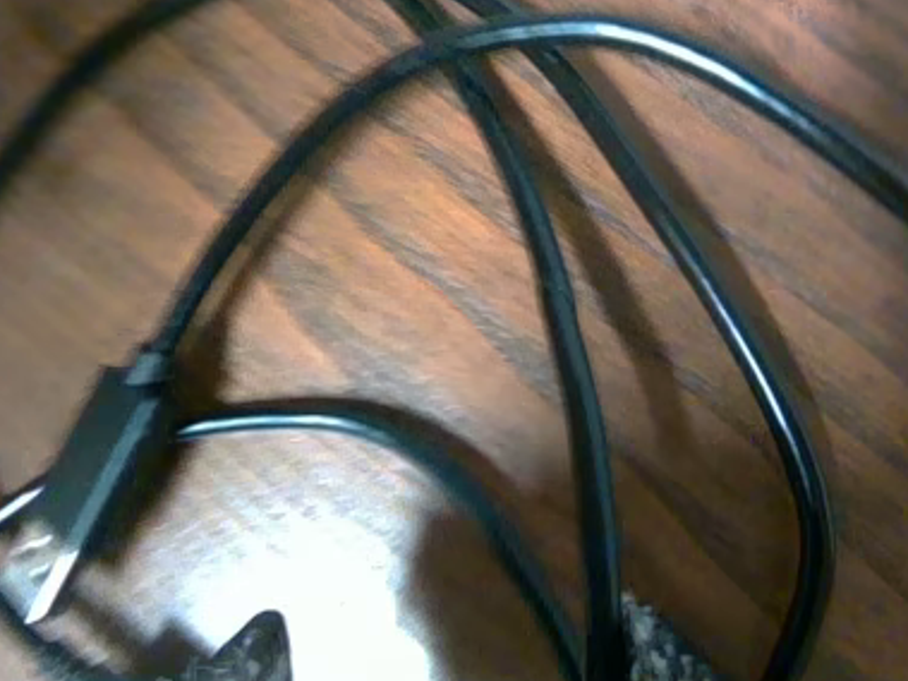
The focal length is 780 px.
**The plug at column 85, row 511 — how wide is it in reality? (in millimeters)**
about 16mm

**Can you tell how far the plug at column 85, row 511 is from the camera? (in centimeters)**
about 12.2cm

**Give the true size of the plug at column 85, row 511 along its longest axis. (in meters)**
about 0.051m

